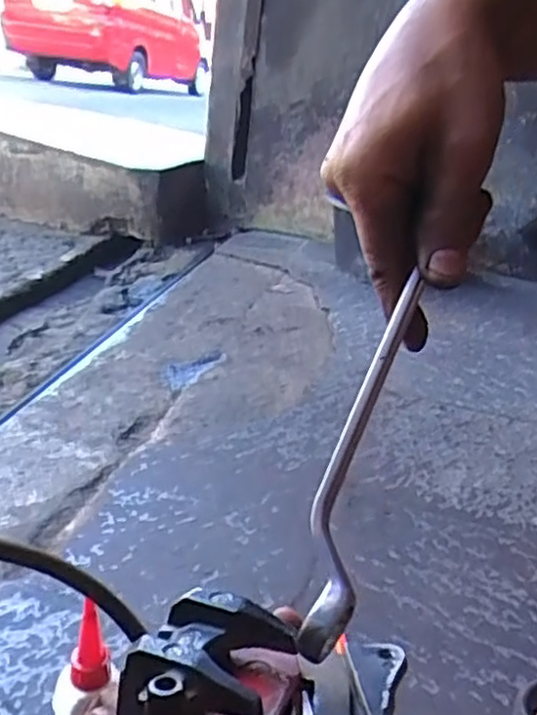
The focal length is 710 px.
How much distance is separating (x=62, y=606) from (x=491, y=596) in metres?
0.465

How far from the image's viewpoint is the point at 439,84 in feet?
0.983

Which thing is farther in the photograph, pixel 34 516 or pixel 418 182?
pixel 34 516

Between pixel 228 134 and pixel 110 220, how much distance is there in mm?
379

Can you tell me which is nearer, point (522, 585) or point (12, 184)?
point (522, 585)

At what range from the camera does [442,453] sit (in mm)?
1043

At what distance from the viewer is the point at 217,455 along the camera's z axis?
0.986 metres

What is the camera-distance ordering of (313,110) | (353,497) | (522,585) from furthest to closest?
(313,110), (353,497), (522,585)

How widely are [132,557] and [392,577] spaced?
0.295 meters

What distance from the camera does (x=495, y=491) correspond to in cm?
96.5

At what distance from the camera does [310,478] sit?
951mm

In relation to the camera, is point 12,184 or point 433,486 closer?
point 433,486

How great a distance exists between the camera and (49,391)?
113.3cm

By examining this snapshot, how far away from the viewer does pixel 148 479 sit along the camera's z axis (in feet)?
3.010

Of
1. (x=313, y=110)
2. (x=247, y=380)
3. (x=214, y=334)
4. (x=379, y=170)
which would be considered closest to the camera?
(x=379, y=170)

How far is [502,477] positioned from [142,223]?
1.152 metres

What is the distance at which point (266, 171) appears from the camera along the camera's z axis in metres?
1.854

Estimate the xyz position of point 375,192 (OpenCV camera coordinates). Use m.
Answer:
(0.046, -0.072, 0.307)

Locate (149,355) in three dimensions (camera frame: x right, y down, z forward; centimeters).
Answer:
(-20.9, -0.4, 125.9)

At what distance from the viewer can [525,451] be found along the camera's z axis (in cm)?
106.3

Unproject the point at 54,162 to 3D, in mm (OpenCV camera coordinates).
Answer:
(-549, -501, 1831)

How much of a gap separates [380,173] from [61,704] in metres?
0.463

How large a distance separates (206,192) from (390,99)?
1.629 meters
